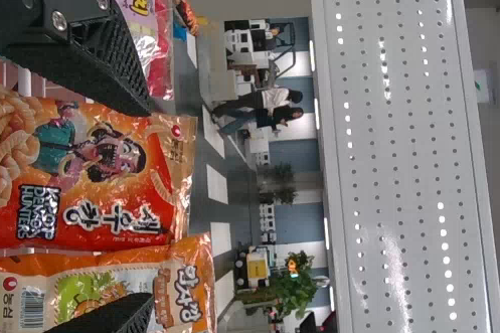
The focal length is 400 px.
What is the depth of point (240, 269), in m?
7.366
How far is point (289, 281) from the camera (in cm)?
783.4
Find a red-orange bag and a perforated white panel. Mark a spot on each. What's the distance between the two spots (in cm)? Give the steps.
Red-orange bag: pixel (99, 180), depth ≈ 39.3 cm
Perforated white panel: pixel (410, 206), depth ≈ 46.0 cm
Difference across the image ≈ 32.9 cm
Depth difference = 46.0 - 39.3 = 6.7 cm
Straight-line distance = √(difference across the image² + depth difference²) = √(32.9² + 6.7²) = 33.6 cm
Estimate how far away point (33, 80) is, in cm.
45.9
